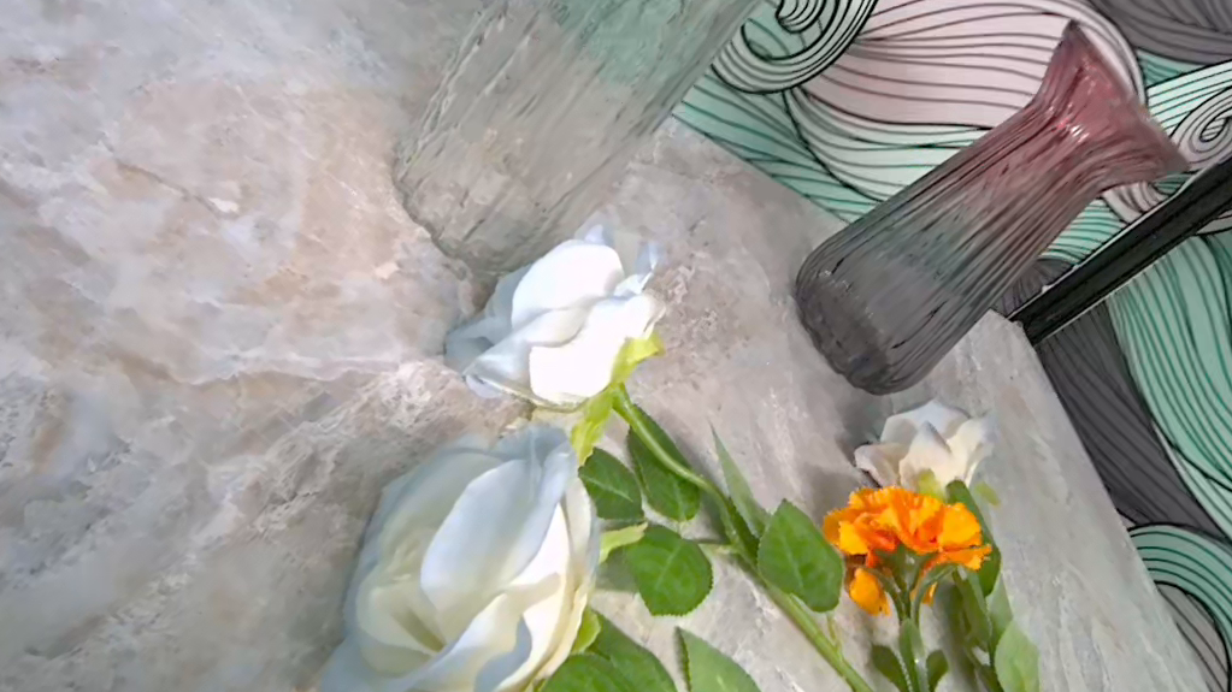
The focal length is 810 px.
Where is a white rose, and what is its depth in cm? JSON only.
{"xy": [467, 598], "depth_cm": 19.5}
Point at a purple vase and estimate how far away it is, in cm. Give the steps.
Position in the image: (909, 272)
Endpoints: (816, 342), (1132, 92)
Size in the image = √((1132 - 816)² + (342 - 92)²) = 403 px
Real size ≈ 21.5 cm
Depth = focal length × real size / size in the image = 810 × 21.5 / 403 = 43.2 cm
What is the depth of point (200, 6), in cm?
31.2
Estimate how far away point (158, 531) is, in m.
0.205
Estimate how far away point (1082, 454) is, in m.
0.748
